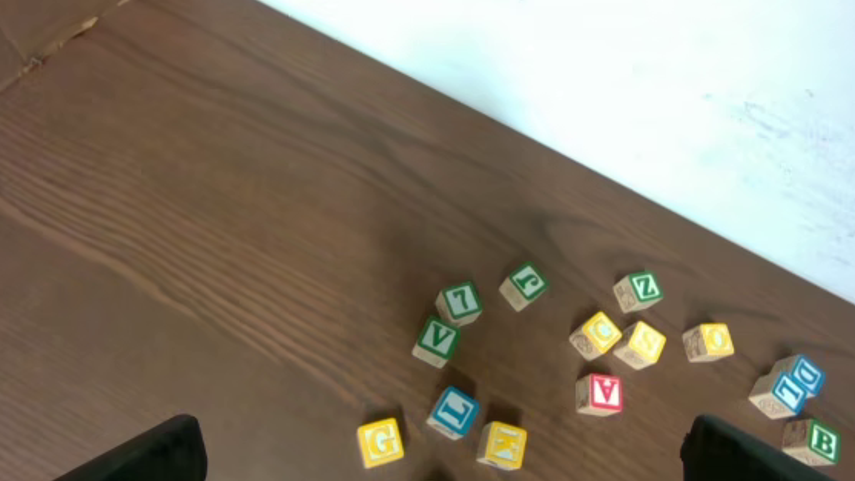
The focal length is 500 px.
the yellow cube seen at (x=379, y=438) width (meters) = 0.03
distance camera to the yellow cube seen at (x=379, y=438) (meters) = 0.38
